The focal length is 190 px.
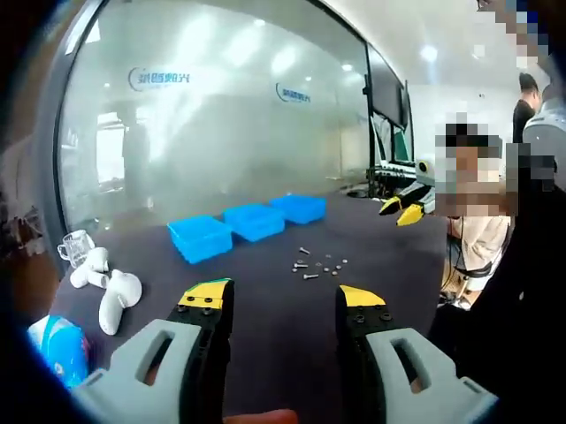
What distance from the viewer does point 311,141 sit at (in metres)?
0.985

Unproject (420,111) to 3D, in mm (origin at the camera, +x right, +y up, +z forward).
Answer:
(2369, 1672, 2396)

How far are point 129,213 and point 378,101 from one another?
1096 millimetres

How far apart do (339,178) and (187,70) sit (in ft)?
3.537

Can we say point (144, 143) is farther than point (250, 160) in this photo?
No

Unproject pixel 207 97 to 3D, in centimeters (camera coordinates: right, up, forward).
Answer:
(-29.6, 39.8, 56.2)

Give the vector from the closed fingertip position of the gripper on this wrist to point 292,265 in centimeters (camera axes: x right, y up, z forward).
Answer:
(1.1, -6.1, 21.3)

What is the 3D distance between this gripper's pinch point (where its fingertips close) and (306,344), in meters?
0.115

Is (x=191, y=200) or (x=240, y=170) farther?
(x=240, y=170)

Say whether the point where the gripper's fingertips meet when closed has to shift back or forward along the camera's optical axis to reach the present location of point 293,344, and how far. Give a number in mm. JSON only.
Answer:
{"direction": "forward", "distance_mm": 43}

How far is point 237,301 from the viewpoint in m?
0.240

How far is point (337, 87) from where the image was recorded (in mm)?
1078

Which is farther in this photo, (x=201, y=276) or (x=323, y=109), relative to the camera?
(x=323, y=109)

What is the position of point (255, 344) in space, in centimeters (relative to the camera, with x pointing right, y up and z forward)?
(-3.6, -15.7, 16.6)

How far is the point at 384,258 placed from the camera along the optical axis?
0.330 meters

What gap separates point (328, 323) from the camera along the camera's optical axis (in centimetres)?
19.5

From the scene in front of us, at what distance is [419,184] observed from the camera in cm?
34.1

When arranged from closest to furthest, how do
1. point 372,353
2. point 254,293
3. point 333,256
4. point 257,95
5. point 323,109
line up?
point 372,353 → point 254,293 → point 333,256 → point 257,95 → point 323,109

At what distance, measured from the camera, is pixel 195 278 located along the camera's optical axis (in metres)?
0.285

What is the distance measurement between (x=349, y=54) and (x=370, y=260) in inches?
65.28

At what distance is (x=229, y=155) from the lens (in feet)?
2.234

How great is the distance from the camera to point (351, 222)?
1.792ft

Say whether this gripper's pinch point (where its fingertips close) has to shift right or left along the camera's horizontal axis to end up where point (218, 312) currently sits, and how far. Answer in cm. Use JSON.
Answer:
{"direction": "left", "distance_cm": 3.0}

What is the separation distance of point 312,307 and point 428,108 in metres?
3.676

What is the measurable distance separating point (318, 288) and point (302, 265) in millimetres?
71

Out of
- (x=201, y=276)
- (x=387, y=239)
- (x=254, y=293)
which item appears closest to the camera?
(x=254, y=293)

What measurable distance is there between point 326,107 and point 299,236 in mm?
912
